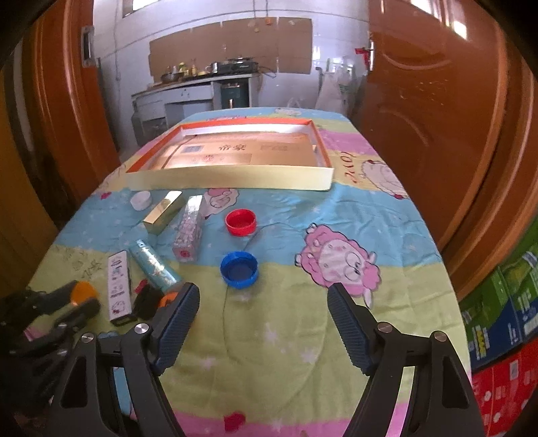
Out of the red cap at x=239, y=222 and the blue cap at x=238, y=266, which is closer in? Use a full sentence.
Of the red cap at x=239, y=222 and the blue cap at x=238, y=266, the camera is closer to the blue cap.
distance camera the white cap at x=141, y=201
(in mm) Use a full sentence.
The camera sees the white cap at x=141, y=201 at a depth of 237 mm.
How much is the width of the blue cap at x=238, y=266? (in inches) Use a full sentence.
Measured across, the blue cap at x=238, y=266 comes to 1.2 in.
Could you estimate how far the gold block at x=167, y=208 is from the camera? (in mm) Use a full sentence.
Seen from the camera, the gold block at x=167, y=208 lies at a depth of 217 mm.
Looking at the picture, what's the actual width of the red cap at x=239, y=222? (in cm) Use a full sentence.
In reality, the red cap at x=239, y=222 is 3.1 cm wide.
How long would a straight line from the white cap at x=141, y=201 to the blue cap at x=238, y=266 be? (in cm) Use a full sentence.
The white cap at x=141, y=201 and the blue cap at x=238, y=266 are 17.0 cm apart.
